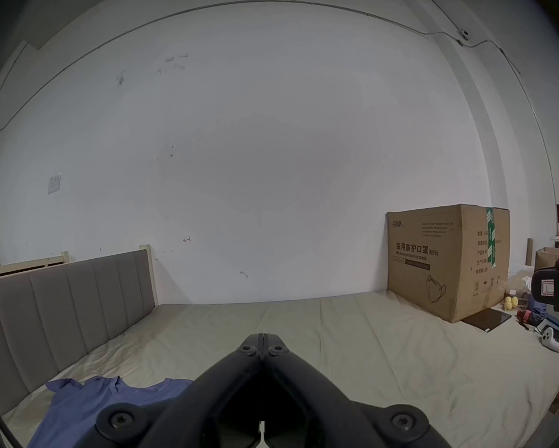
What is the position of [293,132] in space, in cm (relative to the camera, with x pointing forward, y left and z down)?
(120.0, -9.1, -56.6)

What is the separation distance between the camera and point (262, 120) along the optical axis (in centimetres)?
119.3

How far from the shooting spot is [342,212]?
120.9cm

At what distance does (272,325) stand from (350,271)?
0.63 m

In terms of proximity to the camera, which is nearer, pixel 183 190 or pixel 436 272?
pixel 436 272

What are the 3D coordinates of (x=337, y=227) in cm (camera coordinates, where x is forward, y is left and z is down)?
(120.5, -34.8, 1.5)

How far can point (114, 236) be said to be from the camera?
1.10 metres

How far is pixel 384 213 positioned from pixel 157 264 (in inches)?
58.44

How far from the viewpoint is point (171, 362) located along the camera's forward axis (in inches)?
19.61

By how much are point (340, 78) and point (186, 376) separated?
1.84 meters

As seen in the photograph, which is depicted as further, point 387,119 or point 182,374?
point 387,119

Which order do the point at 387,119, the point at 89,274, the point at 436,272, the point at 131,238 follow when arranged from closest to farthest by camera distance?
the point at 89,274 → the point at 436,272 → the point at 131,238 → the point at 387,119

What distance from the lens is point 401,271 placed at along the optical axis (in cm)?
106.7

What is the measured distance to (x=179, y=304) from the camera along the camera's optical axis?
1118mm

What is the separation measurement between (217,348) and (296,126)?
1246 mm

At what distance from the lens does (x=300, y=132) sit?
1.20 meters

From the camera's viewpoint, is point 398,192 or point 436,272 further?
point 398,192

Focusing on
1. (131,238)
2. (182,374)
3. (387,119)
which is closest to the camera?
(182,374)

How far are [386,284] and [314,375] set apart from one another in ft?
4.57

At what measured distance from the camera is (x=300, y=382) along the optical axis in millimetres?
61

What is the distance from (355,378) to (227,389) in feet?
1.85

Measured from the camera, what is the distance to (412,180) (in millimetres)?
1235

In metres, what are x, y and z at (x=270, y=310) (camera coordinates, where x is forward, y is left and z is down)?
(0.987, 0.042, 0.442)
